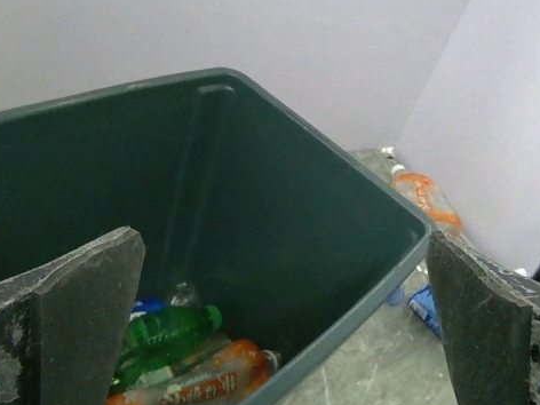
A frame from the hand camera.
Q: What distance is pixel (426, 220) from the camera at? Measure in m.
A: 0.397
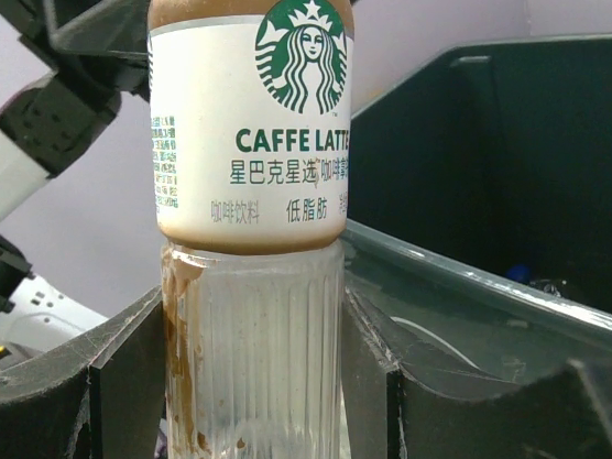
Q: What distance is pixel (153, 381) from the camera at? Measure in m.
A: 0.118
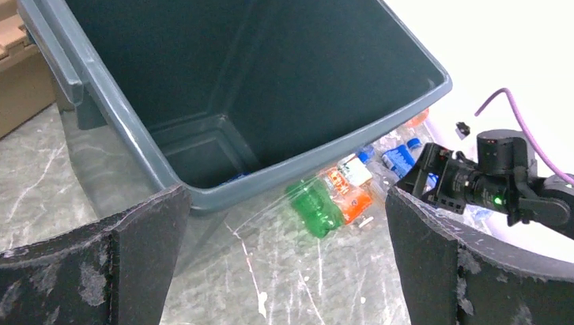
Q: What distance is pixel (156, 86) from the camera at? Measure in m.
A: 0.470
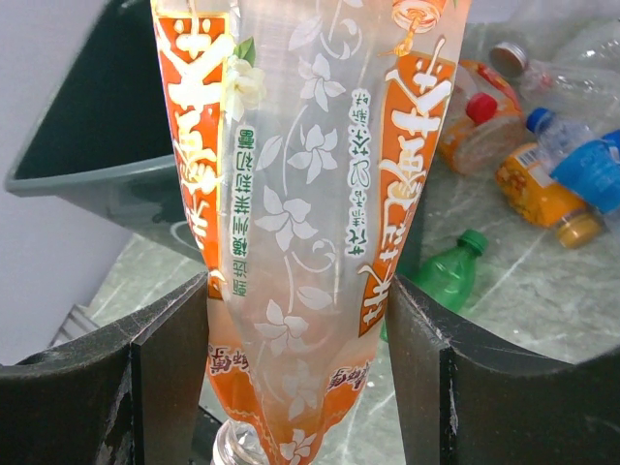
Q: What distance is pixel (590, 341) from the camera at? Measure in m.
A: 0.404
